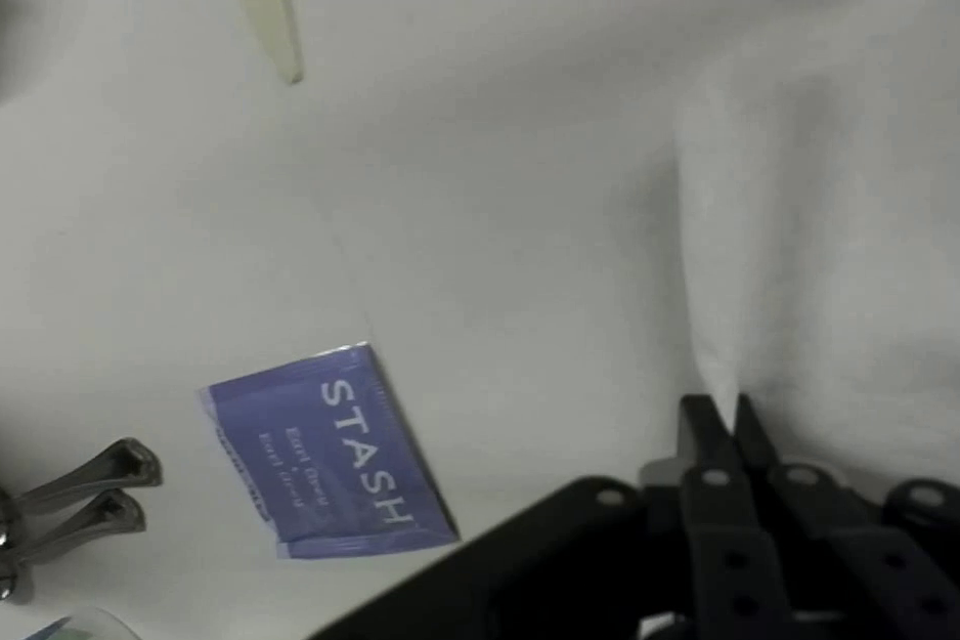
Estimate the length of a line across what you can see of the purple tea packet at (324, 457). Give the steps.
Real span ≈ 6.8 cm
Endpoints: (282, 366), (369, 554)
Apparent span = √((369 - 282)² + (554 - 366)²) = 207 px
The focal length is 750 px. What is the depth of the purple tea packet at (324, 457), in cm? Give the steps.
Depth = focal length · real span / apparent span = 750 · 6.8 / 207 = 24.6 cm
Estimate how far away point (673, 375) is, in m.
0.175
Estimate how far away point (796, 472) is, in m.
0.129
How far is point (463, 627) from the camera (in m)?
0.091
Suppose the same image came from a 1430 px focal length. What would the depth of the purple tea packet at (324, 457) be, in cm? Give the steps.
Depth = focal length · real span / apparent span = 1430 · 6.8 / 207 = 47.0 cm
